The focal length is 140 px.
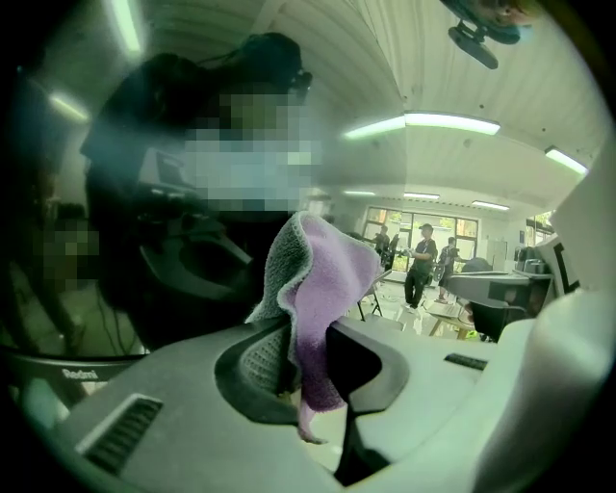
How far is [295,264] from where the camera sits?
102 mm

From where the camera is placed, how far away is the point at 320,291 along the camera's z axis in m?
0.098

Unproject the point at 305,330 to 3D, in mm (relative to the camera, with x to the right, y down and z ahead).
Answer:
(-1, 60, 92)

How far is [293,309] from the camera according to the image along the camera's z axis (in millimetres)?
92

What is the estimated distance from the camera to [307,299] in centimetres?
9.6

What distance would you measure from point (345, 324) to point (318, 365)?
3.7 centimetres

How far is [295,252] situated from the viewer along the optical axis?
0.103 m

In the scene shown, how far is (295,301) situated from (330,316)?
0.028 metres

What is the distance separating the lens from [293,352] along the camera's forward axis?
0.090m

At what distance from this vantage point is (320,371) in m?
0.085

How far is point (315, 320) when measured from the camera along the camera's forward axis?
0.094 m

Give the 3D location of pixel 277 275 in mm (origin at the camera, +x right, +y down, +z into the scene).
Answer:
(-22, 23, 104)

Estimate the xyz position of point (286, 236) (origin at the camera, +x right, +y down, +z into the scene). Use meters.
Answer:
(-0.016, -0.006, 0.106)

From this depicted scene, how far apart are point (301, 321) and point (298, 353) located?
0.088ft

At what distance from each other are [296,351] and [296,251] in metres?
0.073

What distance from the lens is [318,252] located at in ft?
0.342
